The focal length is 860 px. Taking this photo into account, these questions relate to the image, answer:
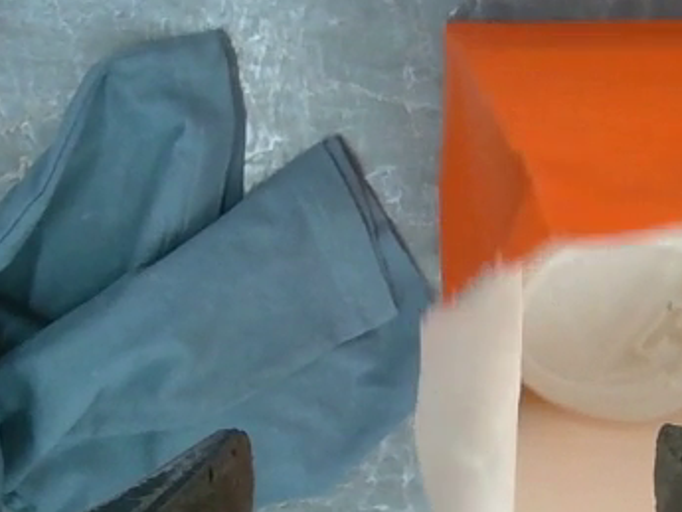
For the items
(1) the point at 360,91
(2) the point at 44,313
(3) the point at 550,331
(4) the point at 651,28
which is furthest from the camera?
(2) the point at 44,313

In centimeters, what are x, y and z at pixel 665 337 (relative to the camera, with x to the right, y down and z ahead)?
(9.8, 2.4, 24.7)

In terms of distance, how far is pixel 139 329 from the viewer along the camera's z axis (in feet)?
1.18

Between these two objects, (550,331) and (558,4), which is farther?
(558,4)

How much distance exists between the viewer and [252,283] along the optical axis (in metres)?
0.37

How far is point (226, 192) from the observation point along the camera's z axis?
0.38 m

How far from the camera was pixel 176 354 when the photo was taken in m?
0.36

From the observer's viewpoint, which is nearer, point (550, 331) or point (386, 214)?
point (550, 331)

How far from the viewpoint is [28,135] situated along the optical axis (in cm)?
38.5

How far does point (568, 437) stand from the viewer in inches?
10.31

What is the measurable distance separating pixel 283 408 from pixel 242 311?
5.2 cm

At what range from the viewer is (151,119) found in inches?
14.03

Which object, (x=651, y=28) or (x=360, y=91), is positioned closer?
(x=651, y=28)

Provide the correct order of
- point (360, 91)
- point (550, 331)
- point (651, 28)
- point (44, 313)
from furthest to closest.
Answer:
1. point (44, 313)
2. point (360, 91)
3. point (651, 28)
4. point (550, 331)

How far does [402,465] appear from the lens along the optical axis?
418 mm

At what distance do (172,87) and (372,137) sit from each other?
82mm

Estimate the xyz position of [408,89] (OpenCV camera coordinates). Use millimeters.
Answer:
(29, -69, 367)

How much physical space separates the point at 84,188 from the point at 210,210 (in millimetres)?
54

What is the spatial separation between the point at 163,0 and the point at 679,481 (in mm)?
304

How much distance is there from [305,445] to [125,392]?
0.08 metres

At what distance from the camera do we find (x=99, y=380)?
1.201 ft

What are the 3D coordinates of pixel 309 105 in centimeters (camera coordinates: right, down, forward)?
(-1.2, -6.2, 37.2)

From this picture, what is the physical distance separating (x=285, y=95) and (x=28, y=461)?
7.58 inches
